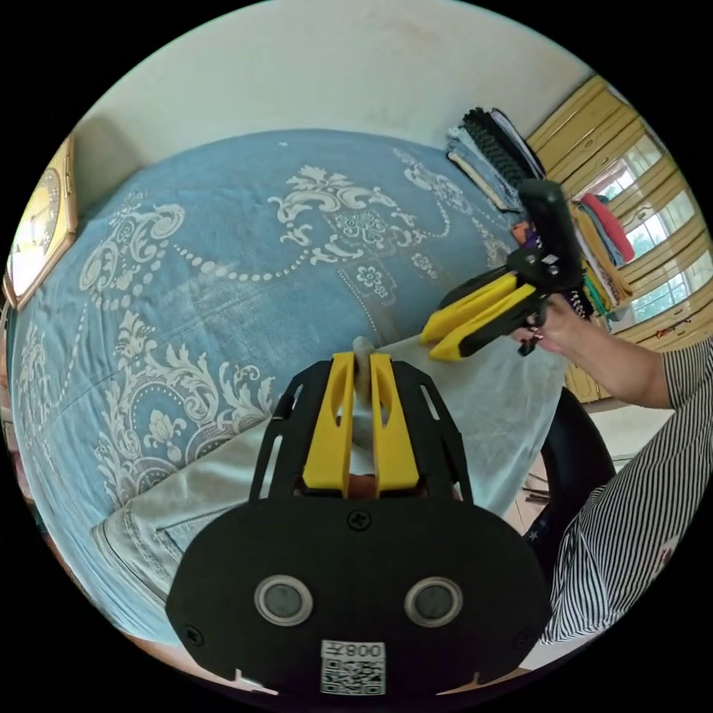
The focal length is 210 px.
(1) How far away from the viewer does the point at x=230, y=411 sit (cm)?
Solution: The camera is 30.0 cm from the point at x=230, y=411.
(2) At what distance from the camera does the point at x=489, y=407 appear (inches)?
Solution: 15.7 in.
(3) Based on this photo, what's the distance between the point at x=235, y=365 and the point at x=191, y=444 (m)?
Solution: That's roughly 0.159 m.
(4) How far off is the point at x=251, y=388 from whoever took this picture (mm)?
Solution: Estimated at 320 mm.
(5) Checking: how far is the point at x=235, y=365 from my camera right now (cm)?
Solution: Maybe 32.0 cm.
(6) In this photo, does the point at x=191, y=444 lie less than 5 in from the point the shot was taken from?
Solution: No
